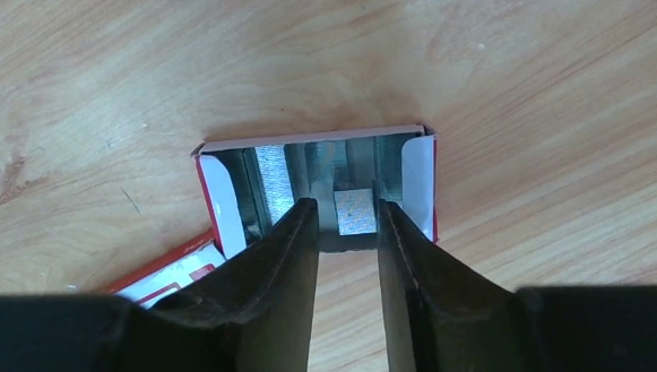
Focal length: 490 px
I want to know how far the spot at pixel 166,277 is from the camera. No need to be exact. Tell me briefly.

16 cm, roughly.

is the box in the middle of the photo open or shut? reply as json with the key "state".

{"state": "open"}

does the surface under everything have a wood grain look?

yes, it has a light wood grain look.

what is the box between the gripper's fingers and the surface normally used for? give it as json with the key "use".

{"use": "holding and storing small items"}

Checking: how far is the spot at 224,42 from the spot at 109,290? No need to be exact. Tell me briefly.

Around 10 cm, point to point.

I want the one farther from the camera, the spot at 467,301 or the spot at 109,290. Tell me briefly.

Farther: the spot at 109,290

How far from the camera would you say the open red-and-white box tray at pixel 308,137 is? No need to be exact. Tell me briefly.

About 15 cm from the camera.

